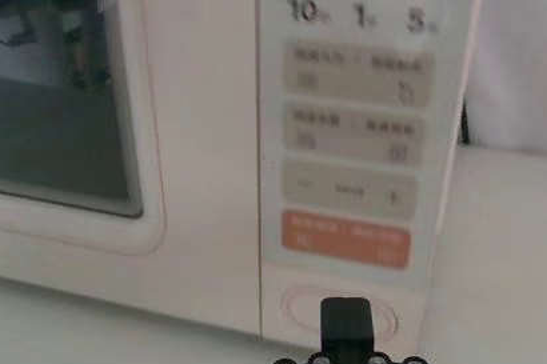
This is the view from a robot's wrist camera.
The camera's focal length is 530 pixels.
| nearest to cam (the orange-red key @ (344, 239)|the control panel @ (353, 95)) | the control panel |
| the orange-red key @ (344, 239) major axis length | 2.3 in |
